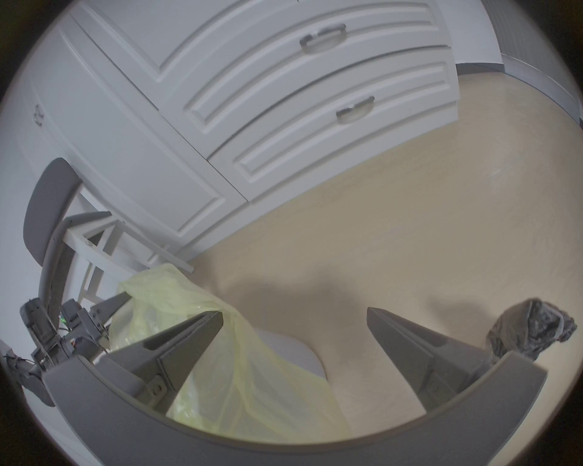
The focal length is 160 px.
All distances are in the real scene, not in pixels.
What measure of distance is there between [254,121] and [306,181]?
230 mm

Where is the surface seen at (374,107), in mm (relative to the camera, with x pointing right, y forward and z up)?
(212, 308, 322)

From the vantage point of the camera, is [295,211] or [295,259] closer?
[295,259]

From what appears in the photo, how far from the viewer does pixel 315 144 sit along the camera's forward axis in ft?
1.253

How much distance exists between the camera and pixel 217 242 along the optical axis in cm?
64.3

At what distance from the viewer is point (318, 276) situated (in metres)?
0.322

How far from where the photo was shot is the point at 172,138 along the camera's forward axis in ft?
1.004

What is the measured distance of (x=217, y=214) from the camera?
519 mm

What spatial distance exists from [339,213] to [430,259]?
227mm

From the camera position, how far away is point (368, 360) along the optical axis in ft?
0.613

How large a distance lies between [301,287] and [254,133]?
1.248ft

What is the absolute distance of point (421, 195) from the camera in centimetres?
28.0

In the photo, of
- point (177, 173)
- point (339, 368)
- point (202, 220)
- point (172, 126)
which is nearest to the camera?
point (339, 368)

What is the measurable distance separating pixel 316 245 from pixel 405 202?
0.226 meters

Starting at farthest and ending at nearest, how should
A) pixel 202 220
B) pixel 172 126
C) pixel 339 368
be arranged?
pixel 202 220, pixel 172 126, pixel 339 368

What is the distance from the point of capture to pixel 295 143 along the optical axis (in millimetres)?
375

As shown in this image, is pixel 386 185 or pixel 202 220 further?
pixel 202 220

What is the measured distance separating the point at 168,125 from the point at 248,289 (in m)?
0.479

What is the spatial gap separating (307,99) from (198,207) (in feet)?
1.501

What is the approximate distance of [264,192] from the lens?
1.599ft

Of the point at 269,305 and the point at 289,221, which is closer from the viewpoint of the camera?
the point at 269,305

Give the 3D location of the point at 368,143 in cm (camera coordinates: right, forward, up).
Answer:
(22.2, 38.9, 26.1)

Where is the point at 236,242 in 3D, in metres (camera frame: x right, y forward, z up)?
(-0.205, 0.562, -0.034)
